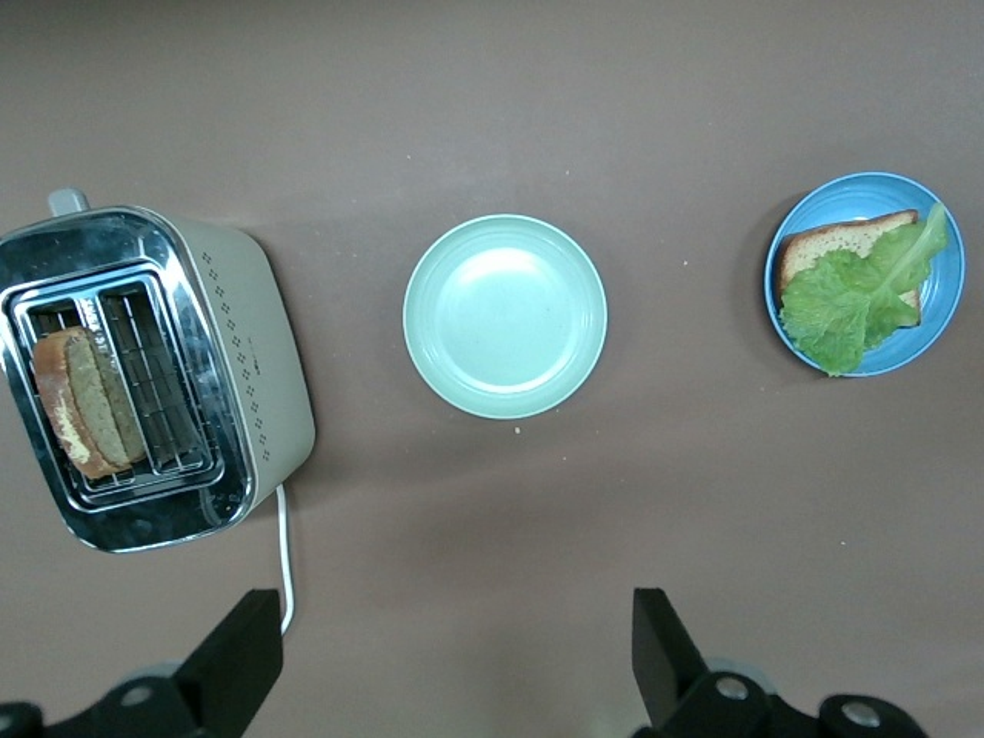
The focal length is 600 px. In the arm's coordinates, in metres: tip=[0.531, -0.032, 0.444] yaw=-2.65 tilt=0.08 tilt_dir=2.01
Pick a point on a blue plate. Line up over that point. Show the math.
Blue plate: at (503, 306)
Spot straight below the gripper: (488, 361)
Gap right in the picture: about 0.016 m
Gap up in the picture: about 0.055 m
Picture right, in the arm's axes = (cos(yaw), sin(yaw)) = (cos(-2.65), sin(-2.65)) = (-0.882, -0.472)
Picture up, in the arm's axes = (-sin(yaw), cos(yaw)) = (0.472, -0.882)
Move = gap right * picture right + gap up * picture up = 0.016 * (-0.882, -0.472) + 0.055 * (0.472, -0.882) = (0.012, -0.056) m
Target = tip + move = (0.531, -0.032) + (0.012, -0.056) = (0.543, -0.088) m
Distance to move = sqrt(0.012^2 + (-0.056)^2) = 0.057 m
Lined up before moving (within 0.02 m)? 0.057 >= 0.02, so no
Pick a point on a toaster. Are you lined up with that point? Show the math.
Toaster: at (176, 295)
Spot straight below the gripper: (488, 361)
Gap right in the picture: about -0.216 m
Gap up in the picture: about 0.078 m
Picture right, in the arm's axes = (cos(yaw), sin(yaw)) = (cos(-2.65), sin(-2.65)) = (-0.882, -0.472)
Picture up, in the arm's axes = (-sin(yaw), cos(yaw)) = (0.472, -0.882)
Move = gap right * picture right + gap up * picture up = -0.216 * (-0.882, -0.472) + 0.078 * (0.472, -0.882) = (0.227, 0.033) m
Target = tip + move = (0.531, -0.032) + (0.227, 0.033) = (0.758, 0.001) m
Distance to move = sqrt(0.227^2 + 0.033^2) = 0.229 m
Lined up (within 0.02 m)? 0.229 >= 0.02, so no
